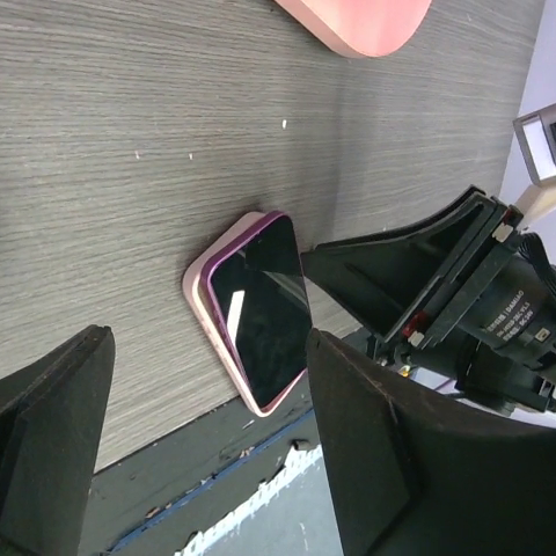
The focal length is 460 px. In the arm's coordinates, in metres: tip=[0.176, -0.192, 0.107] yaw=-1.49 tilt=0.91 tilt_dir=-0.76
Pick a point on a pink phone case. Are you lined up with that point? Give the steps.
Pink phone case: at (196, 284)
Going straight down, the gripper lands at: (69, 273)
Error right in the picture ~ 0.069 m
Error up in the picture ~ -0.019 m
Picture right, in the arm's axes = (cos(yaw), sin(yaw)) = (cos(-1.49), sin(-1.49)) = (0.081, -0.997)
Picture up, in the arm's axes = (-sin(yaw), cos(yaw)) = (0.997, 0.081)
Move = error right * picture right + error up * picture up = 0.069 * (0.081, -0.997) + (-0.019) * (0.997, 0.081) = (-0.013, -0.070) m
New position = tip + move = (0.176, -0.192) + (-0.013, -0.070) = (0.163, -0.262) m
Distance to move = sqrt((-0.013)**2 + (-0.070)**2) = 0.071 m
Lined up (within 0.02 m)? 0.071 >= 0.02, so no
